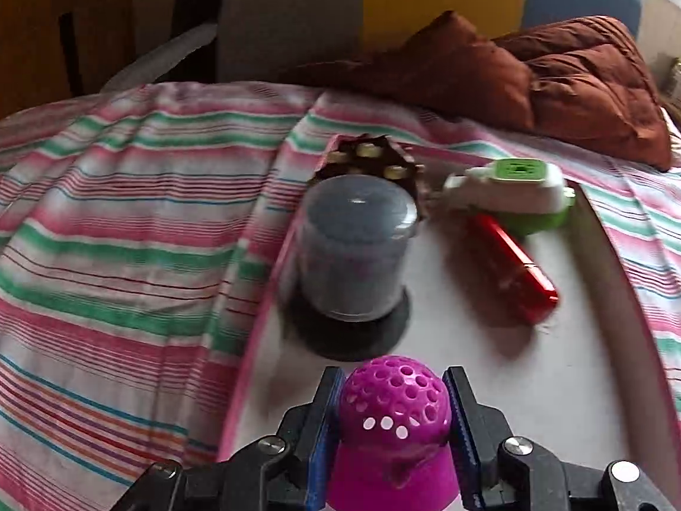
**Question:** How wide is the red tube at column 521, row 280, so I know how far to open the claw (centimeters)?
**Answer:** 2.3

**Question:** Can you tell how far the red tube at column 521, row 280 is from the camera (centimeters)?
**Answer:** 17.8

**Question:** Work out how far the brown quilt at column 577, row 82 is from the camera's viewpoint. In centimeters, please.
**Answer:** 36.3

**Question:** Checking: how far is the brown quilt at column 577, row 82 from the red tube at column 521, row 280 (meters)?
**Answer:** 0.347

